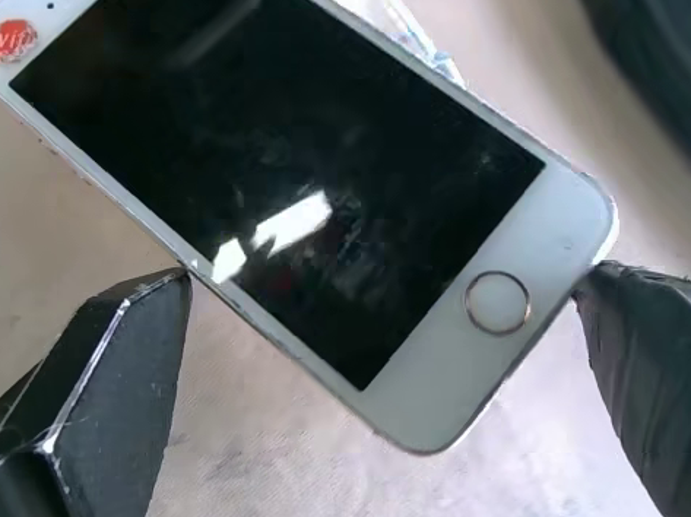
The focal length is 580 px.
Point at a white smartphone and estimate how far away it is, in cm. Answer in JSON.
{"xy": [377, 221], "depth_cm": 9.8}
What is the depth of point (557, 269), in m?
0.09
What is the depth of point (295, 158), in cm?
10.3
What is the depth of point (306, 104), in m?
0.11
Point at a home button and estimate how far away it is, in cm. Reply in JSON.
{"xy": [498, 304], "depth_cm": 9.3}
